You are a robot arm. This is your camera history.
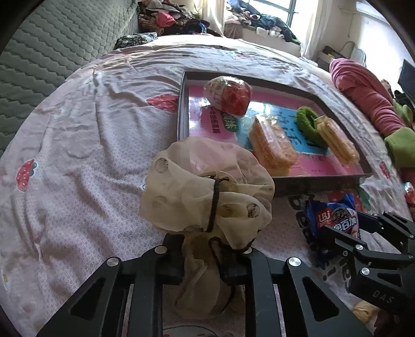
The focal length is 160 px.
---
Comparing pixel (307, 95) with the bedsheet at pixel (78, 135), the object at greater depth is pixel (307, 95).
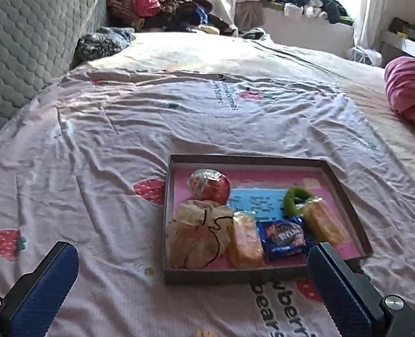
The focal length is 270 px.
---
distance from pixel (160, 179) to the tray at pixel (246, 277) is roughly 23.1 cm
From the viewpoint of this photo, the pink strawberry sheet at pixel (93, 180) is 44.7 cm away.
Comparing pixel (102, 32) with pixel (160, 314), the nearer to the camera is pixel (160, 314).
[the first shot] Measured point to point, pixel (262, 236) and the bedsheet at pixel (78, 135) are 26.1 cm apart.
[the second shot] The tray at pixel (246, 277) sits 32.6 cm from the camera.
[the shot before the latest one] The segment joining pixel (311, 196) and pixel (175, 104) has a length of 22.9 cm.
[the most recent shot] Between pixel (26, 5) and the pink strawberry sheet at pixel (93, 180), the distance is 71.3 cm.
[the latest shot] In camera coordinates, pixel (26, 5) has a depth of 63.9 cm.
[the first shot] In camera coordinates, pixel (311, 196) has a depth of 15.7 cm.
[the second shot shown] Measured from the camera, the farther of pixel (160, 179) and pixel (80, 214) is pixel (160, 179).
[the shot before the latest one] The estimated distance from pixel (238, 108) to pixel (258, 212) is 16.1 cm.
